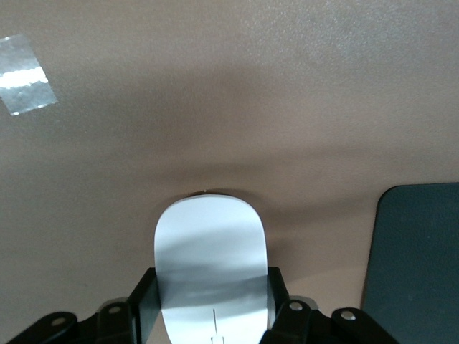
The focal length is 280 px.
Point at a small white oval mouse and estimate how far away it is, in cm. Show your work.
Location: (211, 261)
Edges: (155, 269), (267, 269)
Size in pixels = 267 - 155 = 112 px
Real size ~ 5.9 cm
Distance = focal length * real size / size in pixels = 280 * 5.9 / 112 = 14.8 cm
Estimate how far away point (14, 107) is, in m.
0.13
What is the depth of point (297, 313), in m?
0.11
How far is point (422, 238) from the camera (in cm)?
16.2
